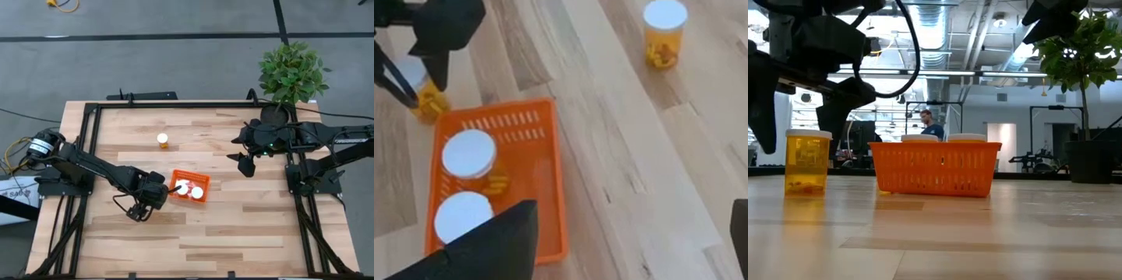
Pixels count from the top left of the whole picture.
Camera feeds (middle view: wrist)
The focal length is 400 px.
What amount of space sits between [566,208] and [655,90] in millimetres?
164

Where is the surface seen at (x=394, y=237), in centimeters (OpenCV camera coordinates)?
(-15.8, 9.4, 39.4)

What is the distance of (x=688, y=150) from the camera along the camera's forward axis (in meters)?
0.39

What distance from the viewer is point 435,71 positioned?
0.39 metres

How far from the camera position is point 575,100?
0.44 metres

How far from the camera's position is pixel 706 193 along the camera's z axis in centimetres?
36.5

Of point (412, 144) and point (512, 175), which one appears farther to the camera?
point (412, 144)

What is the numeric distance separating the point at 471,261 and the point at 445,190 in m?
0.31

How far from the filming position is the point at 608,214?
1.218ft

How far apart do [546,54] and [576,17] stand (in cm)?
6.8

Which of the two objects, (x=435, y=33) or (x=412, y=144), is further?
(x=412, y=144)

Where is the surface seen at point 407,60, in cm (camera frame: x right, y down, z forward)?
(-15.3, -8.0, 41.6)

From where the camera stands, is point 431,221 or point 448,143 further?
point 448,143

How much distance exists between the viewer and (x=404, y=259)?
38.2cm

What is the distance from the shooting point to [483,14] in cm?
35.8

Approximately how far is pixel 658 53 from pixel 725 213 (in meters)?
0.18

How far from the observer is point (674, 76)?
0.44m
